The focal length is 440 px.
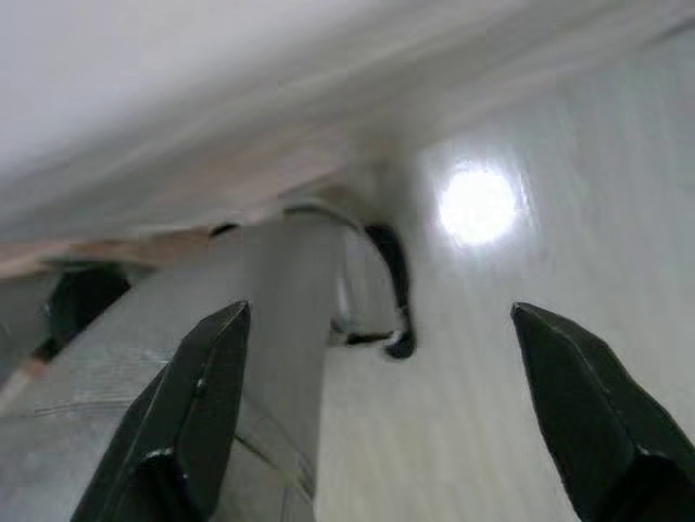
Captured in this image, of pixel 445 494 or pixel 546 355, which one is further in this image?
pixel 445 494

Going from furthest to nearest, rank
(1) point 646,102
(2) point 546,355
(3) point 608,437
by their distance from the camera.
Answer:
(1) point 646,102
(2) point 546,355
(3) point 608,437

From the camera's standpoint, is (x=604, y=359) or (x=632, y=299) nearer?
(x=604, y=359)

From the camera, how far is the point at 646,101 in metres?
0.54

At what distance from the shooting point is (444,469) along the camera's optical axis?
672 millimetres

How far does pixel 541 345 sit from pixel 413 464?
2.158 feet

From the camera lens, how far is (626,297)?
588 millimetres

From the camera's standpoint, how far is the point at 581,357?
82mm

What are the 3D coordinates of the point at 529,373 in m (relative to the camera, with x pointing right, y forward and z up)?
(0.044, 0.107, -0.029)

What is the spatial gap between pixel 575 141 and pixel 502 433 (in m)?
0.42

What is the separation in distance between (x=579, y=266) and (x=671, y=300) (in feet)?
0.41

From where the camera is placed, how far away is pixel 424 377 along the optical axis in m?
0.65

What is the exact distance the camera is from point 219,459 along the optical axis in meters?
0.09

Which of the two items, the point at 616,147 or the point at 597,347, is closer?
the point at 597,347

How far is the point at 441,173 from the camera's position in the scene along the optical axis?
593mm

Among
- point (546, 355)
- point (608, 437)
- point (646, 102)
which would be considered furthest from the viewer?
point (646, 102)

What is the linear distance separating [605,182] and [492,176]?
14.4 cm

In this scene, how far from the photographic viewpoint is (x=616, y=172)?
1.859 feet

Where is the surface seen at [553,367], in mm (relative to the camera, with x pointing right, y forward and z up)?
(43, 93, -23)

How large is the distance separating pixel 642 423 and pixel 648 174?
0.62 metres

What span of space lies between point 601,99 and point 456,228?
240mm

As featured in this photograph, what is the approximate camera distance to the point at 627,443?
0.07 meters

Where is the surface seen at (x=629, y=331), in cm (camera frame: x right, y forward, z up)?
(38.1, 59.2, -10.1)
